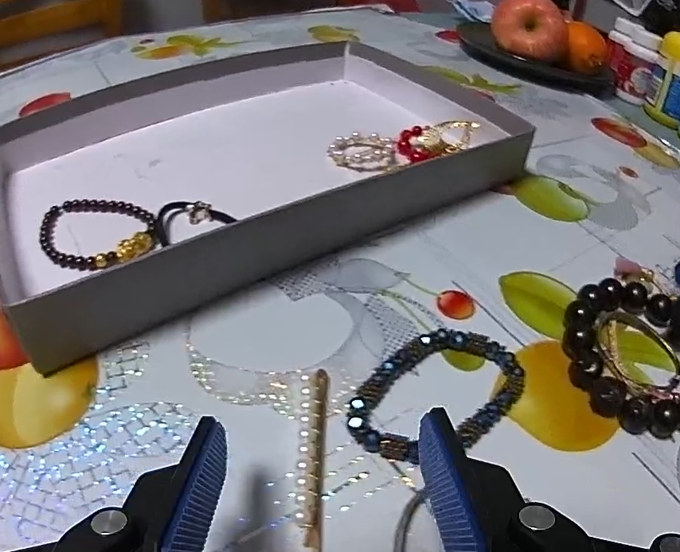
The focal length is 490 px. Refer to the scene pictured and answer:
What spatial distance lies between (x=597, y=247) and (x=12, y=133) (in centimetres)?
36.3

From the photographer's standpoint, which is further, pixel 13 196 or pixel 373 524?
pixel 13 196

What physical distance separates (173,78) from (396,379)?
0.858 feet

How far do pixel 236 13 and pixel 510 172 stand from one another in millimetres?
1089

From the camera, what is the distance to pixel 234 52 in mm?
468

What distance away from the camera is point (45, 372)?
159mm

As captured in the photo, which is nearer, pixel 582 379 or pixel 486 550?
pixel 486 550

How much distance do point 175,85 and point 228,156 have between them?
84 millimetres

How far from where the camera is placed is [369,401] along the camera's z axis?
166 millimetres

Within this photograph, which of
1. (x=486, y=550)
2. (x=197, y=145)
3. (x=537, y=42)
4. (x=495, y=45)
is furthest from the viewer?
(x=495, y=45)

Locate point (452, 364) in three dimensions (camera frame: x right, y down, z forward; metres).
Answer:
(0.043, 0.033, 0.181)

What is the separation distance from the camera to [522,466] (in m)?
0.149

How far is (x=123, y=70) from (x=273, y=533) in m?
0.456

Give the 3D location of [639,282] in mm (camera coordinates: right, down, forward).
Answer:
(148, 1, 209)

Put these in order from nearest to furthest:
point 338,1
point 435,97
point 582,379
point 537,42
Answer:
point 582,379 → point 435,97 → point 537,42 → point 338,1

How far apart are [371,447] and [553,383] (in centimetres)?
7.9

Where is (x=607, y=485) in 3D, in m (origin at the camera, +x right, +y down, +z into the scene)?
(0.095, 0.072, 0.143)

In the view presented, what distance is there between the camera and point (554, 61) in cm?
46.0

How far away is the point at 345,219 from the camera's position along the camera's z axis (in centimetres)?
21.3

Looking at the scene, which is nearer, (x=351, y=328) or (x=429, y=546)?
(x=429, y=546)

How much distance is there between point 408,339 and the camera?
0.622 feet

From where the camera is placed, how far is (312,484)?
0.141 metres

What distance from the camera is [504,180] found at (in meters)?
0.285
